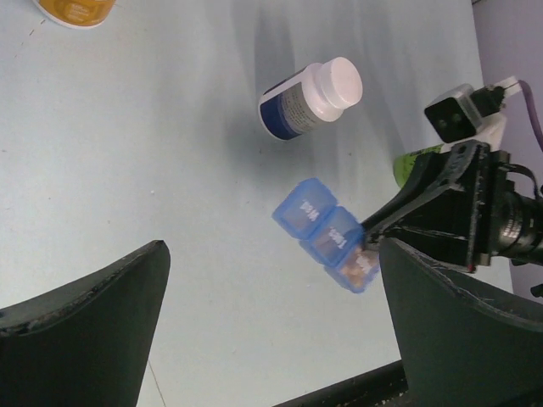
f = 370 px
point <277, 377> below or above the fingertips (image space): below
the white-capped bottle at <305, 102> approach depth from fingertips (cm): 17
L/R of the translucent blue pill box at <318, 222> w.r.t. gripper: right
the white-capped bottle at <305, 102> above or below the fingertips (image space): above
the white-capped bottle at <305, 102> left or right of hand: right
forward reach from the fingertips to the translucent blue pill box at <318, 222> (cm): 7
